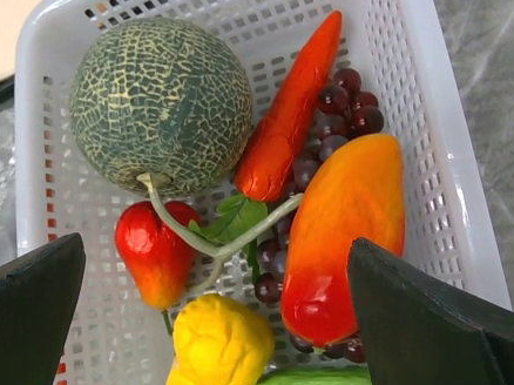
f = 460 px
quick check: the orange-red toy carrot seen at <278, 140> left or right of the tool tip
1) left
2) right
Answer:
2) right
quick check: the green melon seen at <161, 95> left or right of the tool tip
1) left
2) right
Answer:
1) left
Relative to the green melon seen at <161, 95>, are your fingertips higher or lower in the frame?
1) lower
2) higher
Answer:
1) lower
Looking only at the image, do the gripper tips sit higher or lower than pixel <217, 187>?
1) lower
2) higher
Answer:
1) lower
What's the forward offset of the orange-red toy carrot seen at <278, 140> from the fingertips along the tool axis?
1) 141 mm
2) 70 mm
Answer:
1) 141 mm
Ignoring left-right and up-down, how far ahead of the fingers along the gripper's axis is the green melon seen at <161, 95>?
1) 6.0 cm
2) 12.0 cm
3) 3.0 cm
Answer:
2) 12.0 cm
